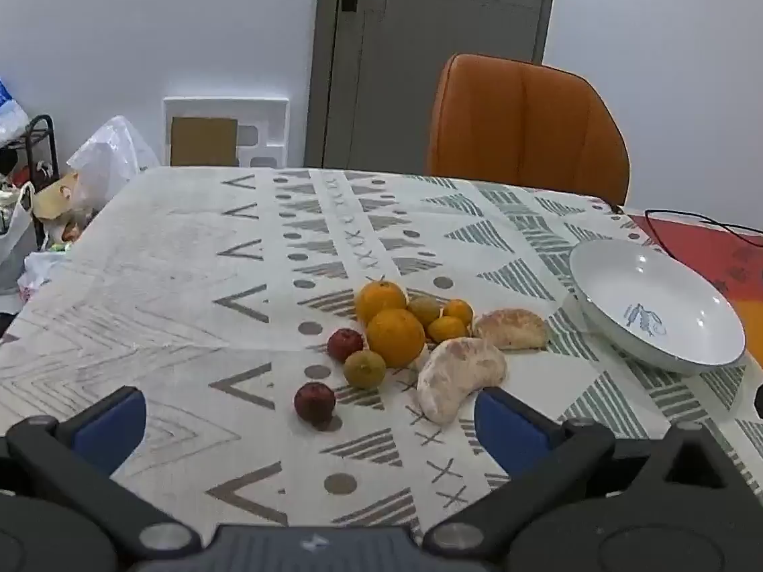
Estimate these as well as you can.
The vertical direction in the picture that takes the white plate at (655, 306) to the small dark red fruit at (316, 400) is down.
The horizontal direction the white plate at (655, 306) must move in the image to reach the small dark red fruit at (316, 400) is left.
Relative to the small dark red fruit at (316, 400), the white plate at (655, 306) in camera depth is farther.
